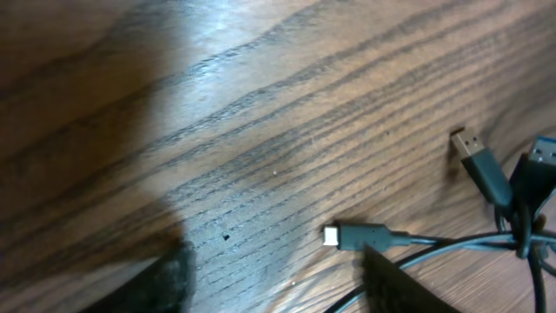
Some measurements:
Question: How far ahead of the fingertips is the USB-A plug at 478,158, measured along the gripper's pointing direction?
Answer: Still 6 centimeters.

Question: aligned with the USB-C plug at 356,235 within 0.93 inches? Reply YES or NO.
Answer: NO

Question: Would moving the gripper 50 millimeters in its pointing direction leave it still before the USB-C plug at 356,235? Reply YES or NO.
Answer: NO

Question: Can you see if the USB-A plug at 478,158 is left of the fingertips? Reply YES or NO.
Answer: NO

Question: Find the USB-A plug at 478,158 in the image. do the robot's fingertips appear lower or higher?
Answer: In the image, the robot's fingertips appear lower than the USB-A plug at 478,158.

